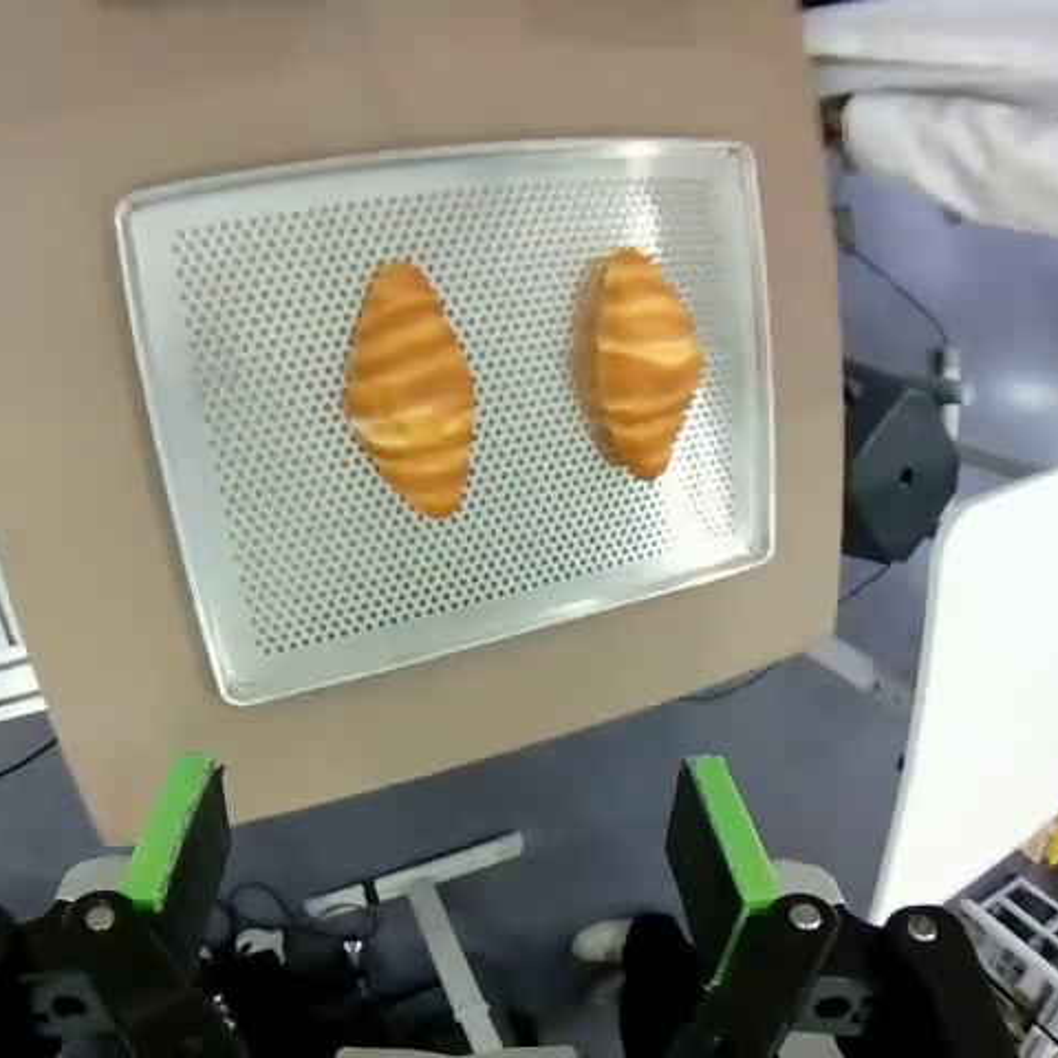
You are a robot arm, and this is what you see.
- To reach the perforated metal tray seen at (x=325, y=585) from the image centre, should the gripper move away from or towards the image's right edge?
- Away from
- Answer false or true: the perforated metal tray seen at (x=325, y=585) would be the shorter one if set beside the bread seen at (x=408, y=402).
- False
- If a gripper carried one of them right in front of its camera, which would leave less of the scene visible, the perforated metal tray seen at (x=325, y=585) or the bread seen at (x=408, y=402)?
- The perforated metal tray
